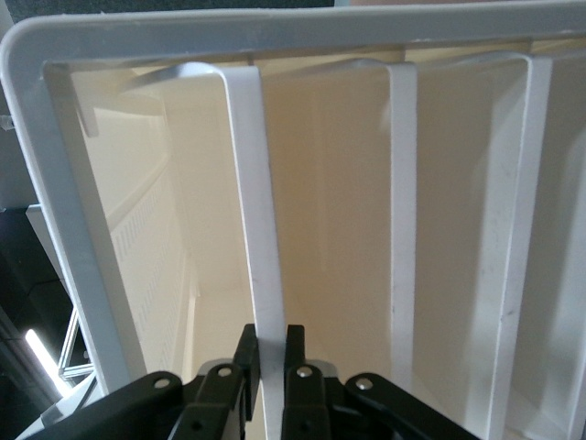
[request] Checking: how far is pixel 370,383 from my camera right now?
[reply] ~0.110 meters
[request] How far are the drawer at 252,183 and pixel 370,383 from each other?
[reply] ~0.076 meters
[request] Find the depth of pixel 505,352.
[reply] ~0.205 meters
